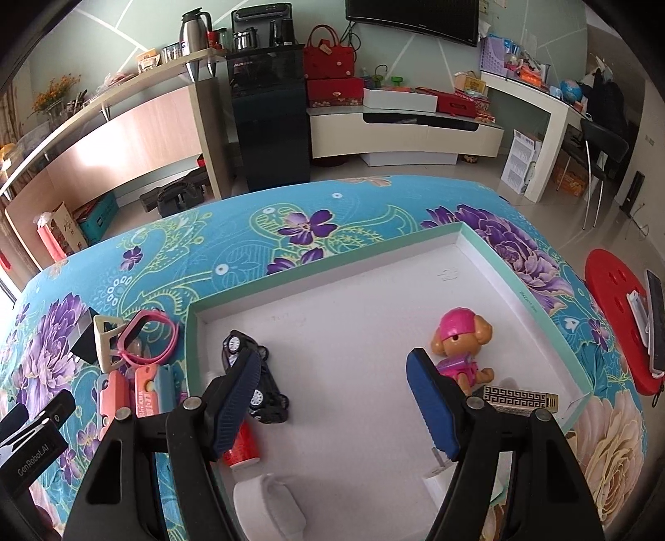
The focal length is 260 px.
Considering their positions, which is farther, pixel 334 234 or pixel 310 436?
pixel 334 234

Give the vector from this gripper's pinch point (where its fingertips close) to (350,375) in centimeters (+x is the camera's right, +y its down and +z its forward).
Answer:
(1.3, 3.0, 5.3)

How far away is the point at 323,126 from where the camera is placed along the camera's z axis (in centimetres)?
102.7

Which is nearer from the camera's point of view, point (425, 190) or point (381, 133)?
point (425, 190)

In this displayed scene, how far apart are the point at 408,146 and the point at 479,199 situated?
3.555ft

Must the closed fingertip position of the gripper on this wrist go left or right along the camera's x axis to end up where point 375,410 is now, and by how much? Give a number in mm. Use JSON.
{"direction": "right", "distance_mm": 30}

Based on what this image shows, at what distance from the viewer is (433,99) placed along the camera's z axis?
1.05 m

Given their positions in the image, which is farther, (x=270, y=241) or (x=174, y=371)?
(x=270, y=241)

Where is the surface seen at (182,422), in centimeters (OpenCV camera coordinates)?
(-4.5, 4.1, 6.0)

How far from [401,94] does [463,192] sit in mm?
1077

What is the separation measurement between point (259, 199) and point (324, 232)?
118 millimetres

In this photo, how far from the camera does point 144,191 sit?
1237mm

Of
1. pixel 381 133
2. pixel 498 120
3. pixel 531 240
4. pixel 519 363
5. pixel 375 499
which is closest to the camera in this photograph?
pixel 375 499

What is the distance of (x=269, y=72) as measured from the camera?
0.74 m

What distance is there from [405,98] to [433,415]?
143.9cm

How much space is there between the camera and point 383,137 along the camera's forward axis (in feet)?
3.72

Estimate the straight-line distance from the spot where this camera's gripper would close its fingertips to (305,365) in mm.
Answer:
67

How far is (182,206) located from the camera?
1.05 meters

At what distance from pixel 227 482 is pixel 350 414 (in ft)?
0.34

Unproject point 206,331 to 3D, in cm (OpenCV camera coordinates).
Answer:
(-11.2, 4.0, 20.7)

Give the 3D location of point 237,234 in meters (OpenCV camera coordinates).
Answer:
(-0.112, -0.061, 0.284)

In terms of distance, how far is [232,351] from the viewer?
164 mm

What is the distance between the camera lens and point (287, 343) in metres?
0.20

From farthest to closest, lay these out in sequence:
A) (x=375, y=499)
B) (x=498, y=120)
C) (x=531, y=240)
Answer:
1. (x=498, y=120)
2. (x=531, y=240)
3. (x=375, y=499)

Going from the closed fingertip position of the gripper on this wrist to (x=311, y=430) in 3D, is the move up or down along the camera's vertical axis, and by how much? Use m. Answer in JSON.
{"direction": "down", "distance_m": 0.063}

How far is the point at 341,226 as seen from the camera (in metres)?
0.29

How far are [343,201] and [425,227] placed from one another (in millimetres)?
109
